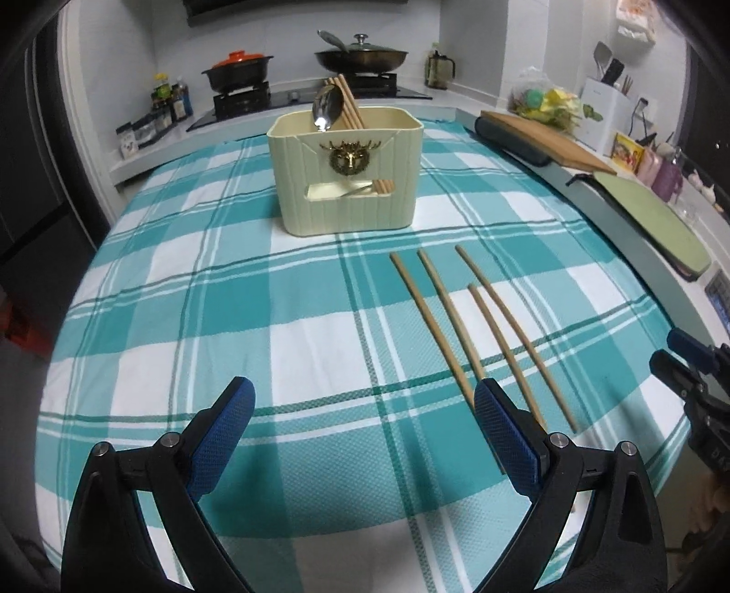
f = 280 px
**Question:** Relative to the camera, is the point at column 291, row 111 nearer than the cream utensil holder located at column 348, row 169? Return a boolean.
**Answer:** false

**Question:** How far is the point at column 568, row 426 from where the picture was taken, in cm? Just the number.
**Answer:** 16.7

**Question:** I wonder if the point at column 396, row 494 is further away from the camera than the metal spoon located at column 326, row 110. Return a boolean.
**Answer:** false

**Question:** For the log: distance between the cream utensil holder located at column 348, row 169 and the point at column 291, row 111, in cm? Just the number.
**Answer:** 50.2

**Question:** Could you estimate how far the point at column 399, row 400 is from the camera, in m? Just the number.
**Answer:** 0.194

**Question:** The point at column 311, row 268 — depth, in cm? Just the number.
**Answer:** 28.2

